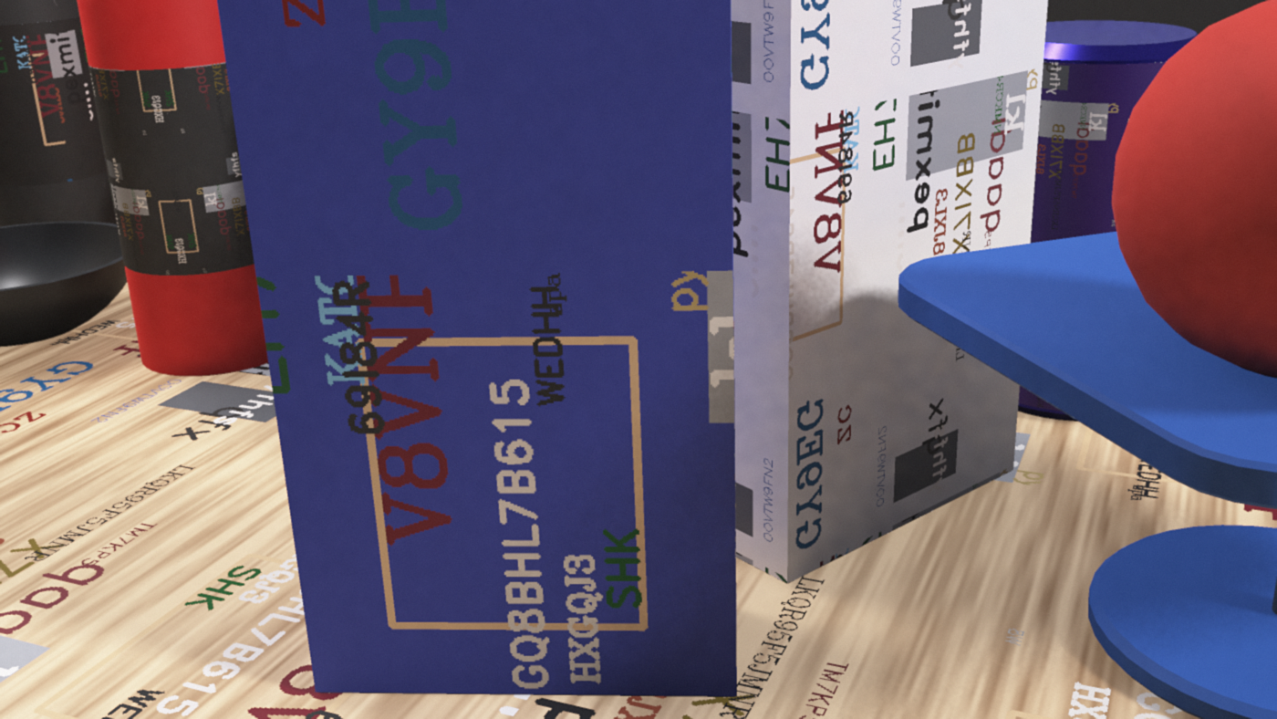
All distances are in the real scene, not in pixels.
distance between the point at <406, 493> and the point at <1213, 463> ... 0.162 m
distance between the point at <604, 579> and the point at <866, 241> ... 0.109 m
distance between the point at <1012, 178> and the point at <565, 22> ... 0.165 m
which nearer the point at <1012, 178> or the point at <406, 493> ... The point at <406, 493>
